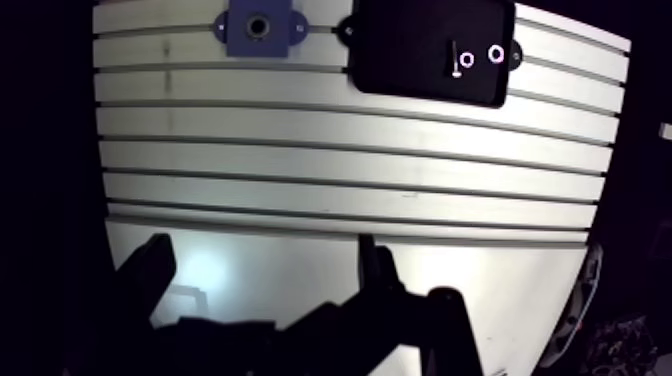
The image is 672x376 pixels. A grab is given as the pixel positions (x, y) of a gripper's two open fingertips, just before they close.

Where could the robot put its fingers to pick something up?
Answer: [[439, 55], [479, 65]]

